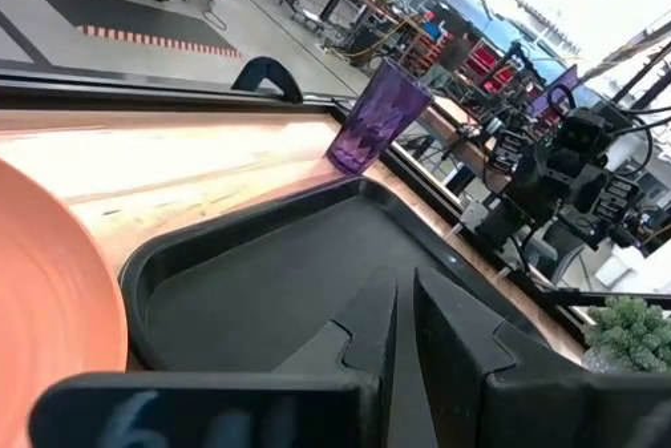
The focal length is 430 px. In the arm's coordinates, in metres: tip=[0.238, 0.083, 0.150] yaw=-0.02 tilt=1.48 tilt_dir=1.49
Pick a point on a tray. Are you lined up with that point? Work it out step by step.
Tray: pixel (238, 282)
Spot straight below the gripper: below the picture
Error right in the picture: about -0.014 m
Error up in the picture: about 0.174 m
Picture right, in the arm's axes = (cos(yaw), sin(yaw)) = (cos(-0.02), sin(-0.02)) = (1.000, -0.020)
Picture up, in the arm's axes = (-sin(yaw), cos(yaw)) = (0.020, 1.000)
Move = error right * picture right + error up * picture up = -0.014 * (1.000, -0.020) + 0.174 * (0.020, 1.000) = (-0.011, 0.174) m
Goal = tip + move = (0.238, 0.083) + (-0.011, 0.174) = (0.227, 0.257) m
Distance to move = sqrt((-0.011)^2 + 0.174^2) = 0.174 m
Lined up (within 0.02 m)? 0.174 >= 0.02, so no
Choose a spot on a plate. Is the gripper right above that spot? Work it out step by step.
Plate: pixel (35, 329)
Spot straight below the gripper: below the picture
Error right in the picture: about -0.094 m
Error up in the picture: about 0.071 m
Picture right, in the arm's axes = (cos(yaw), sin(yaw)) = (cos(-0.02), sin(-0.02)) = (1.000, -0.020)
Picture up, in the arm's axes = (-sin(yaw), cos(yaw)) = (0.020, 1.000)
Move = error right * picture right + error up * picture up = -0.094 * (1.000, -0.020) + 0.071 * (0.020, 1.000) = (-0.093, 0.073) m
Goal = tip + move = (0.238, 0.083) + (-0.093, 0.073) = (0.145, 0.156) m
Distance to move = sqrt((-0.093)^2 + 0.073^2) = 0.118 m
Lined up (within 0.02 m)? 0.118 >= 0.02, so no
